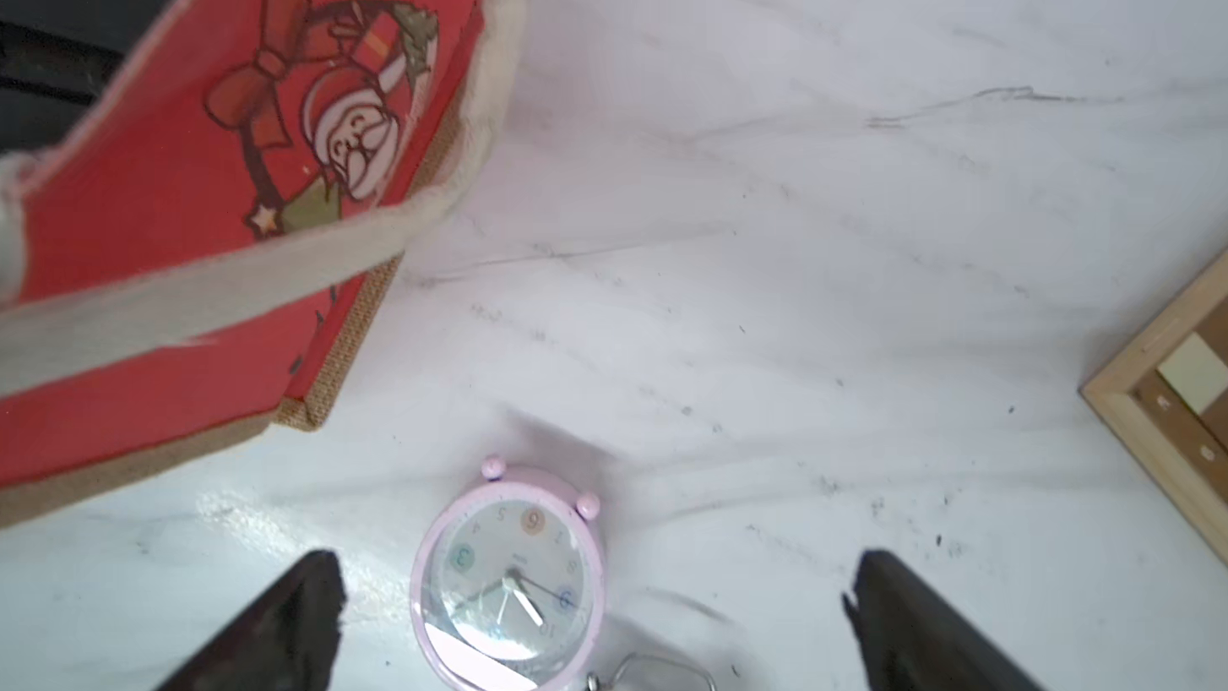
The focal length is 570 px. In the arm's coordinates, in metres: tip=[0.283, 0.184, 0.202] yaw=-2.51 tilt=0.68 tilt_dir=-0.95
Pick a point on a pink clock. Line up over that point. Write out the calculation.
Pink clock: at (510, 588)
Spot straight below the gripper: (595, 462)
Gap right in the picture: about -0.038 m
Gap up in the picture: about -0.049 m
Picture right, in the arm's axes = (cos(yaw), sin(yaw)) = (cos(-2.51), sin(-2.51)) = (-0.807, -0.590)
Picture up, in the arm's axes = (-sin(yaw), cos(yaw)) = (0.590, -0.807)
Move = gap right * picture right + gap up * picture up = -0.038 * (-0.807, -0.590) + (-0.049) * (0.590, -0.807) = (0.002, 0.062) m
Goal = tip + move = (0.283, 0.184) + (0.002, 0.062) = (0.285, 0.246) m
Length of the move = sqrt(0.002^2 + 0.062^2) = 0.062 m
Lined up already (within 0.02 m)? 0.062 >= 0.02, so no
